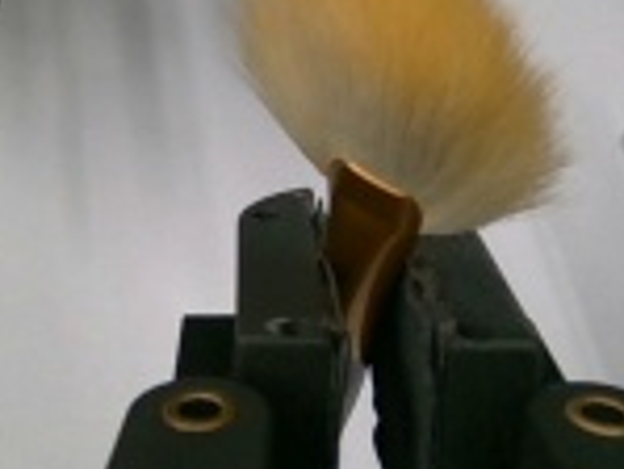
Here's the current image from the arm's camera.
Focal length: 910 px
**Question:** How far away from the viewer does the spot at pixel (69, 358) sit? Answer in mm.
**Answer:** Roughly 282 millimetres.

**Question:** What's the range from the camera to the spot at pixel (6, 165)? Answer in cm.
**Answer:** About 31.8 centimetres.

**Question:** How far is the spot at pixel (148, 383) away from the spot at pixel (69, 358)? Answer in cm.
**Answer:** Looks like 2.8 centimetres.

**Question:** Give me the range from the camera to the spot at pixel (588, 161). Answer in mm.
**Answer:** I'd estimate 295 millimetres.

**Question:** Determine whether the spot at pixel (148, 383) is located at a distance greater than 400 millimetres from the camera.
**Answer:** no

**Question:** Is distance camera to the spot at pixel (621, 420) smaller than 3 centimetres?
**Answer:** no

